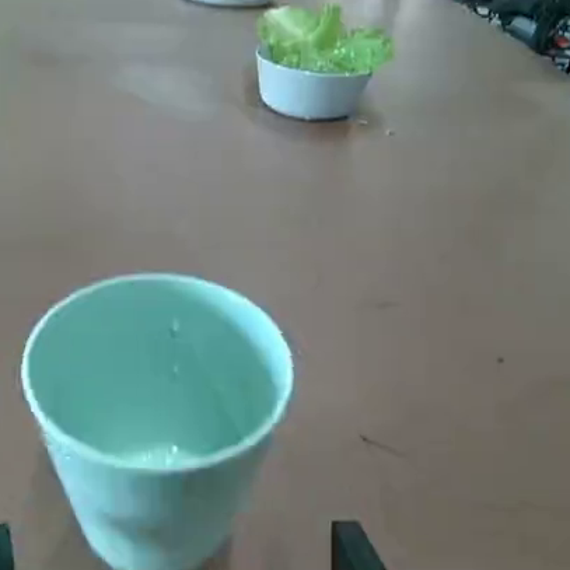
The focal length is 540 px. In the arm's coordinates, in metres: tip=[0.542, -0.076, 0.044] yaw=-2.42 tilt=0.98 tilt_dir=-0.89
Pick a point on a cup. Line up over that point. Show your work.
Cup: pixel (156, 376)
Where the gripper would land: (176, 525)
Error right in the image ≈ -0.010 m
Error up in the image ≈ 0.060 m
Image right, in the arm's axes = (cos(yaw), sin(yaw)) = (cos(-2.42), sin(-2.42)) = (-0.751, -0.661)
Image up, in the arm's axes = (-sin(yaw), cos(yaw)) = (0.661, -0.751)
Move = error right × image right + error up × image up = -0.010 × (-0.751, -0.661) + 0.060 × (0.661, -0.751) = (0.047, -0.038) m
Target = tip + move = (0.542, -0.076) + (0.047, -0.038) = (0.589, -0.114) m
Distance to move = √(0.047² + (-0.038)²) = 0.060 m
Already lined up (within 0.02 m)? 0.060 ≥ 0.02, so no
